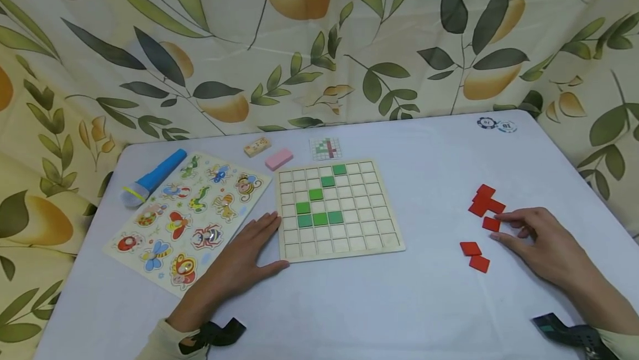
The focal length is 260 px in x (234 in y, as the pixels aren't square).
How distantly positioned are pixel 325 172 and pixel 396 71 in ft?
0.862

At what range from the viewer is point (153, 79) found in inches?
18.81

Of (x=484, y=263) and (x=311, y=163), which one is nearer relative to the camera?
(x=484, y=263)

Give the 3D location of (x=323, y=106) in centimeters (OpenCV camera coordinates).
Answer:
(0.8, -18.4, 59.9)

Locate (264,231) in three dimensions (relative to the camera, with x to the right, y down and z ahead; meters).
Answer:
(-0.101, 0.103, 0.475)

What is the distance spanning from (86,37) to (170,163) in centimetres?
29.2

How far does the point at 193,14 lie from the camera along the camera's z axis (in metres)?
0.377

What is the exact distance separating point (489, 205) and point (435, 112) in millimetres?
265

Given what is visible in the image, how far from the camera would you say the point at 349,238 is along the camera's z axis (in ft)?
1.616

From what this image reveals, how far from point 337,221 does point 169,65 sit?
1.456ft

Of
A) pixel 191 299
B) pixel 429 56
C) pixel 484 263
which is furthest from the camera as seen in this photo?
pixel 429 56

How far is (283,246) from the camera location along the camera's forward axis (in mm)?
488

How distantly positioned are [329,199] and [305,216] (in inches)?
2.47

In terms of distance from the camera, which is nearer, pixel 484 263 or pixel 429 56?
pixel 484 263

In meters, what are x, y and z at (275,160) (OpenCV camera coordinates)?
(-0.100, -0.049, 0.593)

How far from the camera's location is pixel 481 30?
0.474 m

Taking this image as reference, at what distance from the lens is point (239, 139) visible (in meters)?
0.643

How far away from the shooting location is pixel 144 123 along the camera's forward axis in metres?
0.585

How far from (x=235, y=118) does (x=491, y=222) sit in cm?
56.8

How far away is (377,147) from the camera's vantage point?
1.995 ft

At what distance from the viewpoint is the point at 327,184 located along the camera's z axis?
0.558 metres

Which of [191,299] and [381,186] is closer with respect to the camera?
[191,299]

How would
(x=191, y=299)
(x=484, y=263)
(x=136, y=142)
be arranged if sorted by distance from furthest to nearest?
(x=136, y=142) > (x=484, y=263) > (x=191, y=299)
